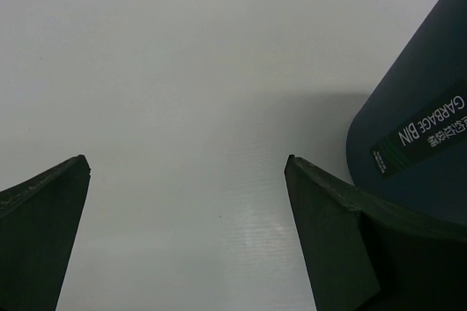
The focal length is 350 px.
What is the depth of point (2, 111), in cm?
36.7
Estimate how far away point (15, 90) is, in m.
0.378
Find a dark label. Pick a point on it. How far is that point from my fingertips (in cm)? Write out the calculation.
Where the fingertips would meet: pixel (185, 164), depth ≈ 14.9 cm
Dark label: pixel (448, 121), depth ≈ 18.1 cm
Forward = object depth - fingertip depth = 18.1 - 14.9 = 3.2 cm
Right of the fingertips ≈ 13.7 cm
Down from the fingertips ≈ -1.9 cm
Total distance = √(forward² + right² + down²) = √(3.2² + 13.7² + (-1.9)²) = 14.2 cm
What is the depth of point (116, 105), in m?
0.366
